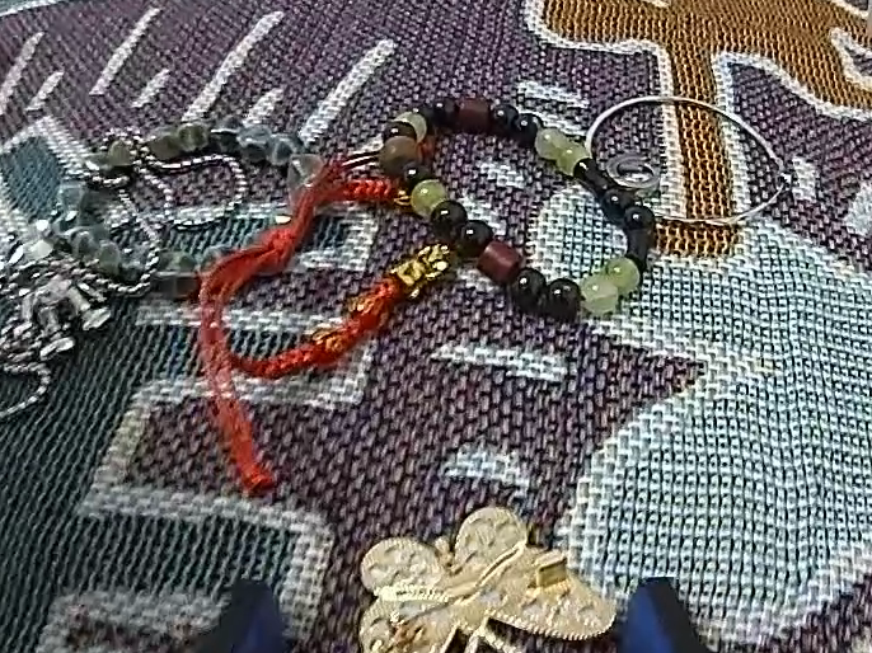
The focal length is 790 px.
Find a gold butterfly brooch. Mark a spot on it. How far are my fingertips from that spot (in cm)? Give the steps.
Where the fingertips would meet: at (453, 618), depth ≈ 12.9 cm
Gold butterfly brooch: at (437, 591), depth ≈ 12.3 cm
Ahead = object depth − fingertip depth = 12.3 − 12.9 = -0.6 cm
Right of the fingertips ≈ -0.3 cm
Down from the fingertips ≈ -0.6 cm
Total distance = √(ahead² + right² + down²) = √((-0.6)² + (-0.3)² + (-0.6)²) = 0.9 cm
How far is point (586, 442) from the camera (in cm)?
14.2
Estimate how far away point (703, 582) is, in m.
0.126
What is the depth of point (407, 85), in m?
0.204
